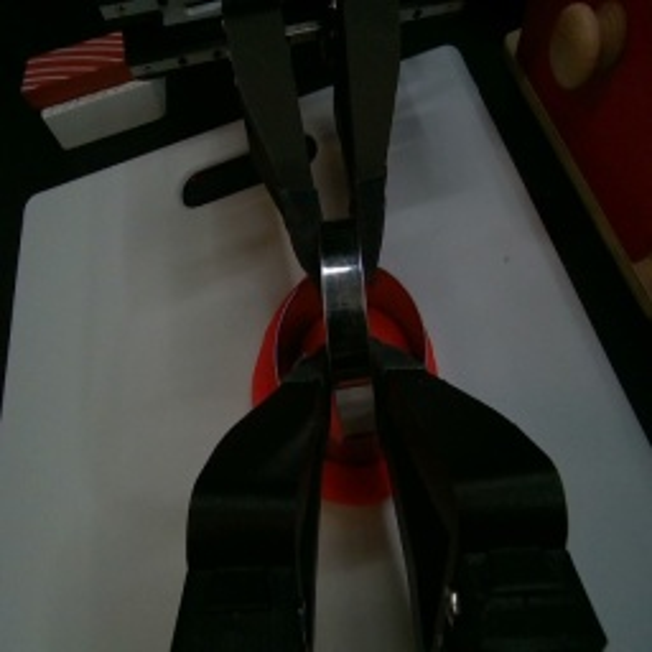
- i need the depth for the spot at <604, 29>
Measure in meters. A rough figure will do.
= 0.16
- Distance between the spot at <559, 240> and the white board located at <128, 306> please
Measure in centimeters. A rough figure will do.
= 22
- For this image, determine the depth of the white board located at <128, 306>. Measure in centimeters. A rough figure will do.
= 22
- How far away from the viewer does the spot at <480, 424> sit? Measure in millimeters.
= 89
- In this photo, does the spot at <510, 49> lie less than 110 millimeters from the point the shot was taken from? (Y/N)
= N
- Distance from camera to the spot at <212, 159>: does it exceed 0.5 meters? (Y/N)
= N
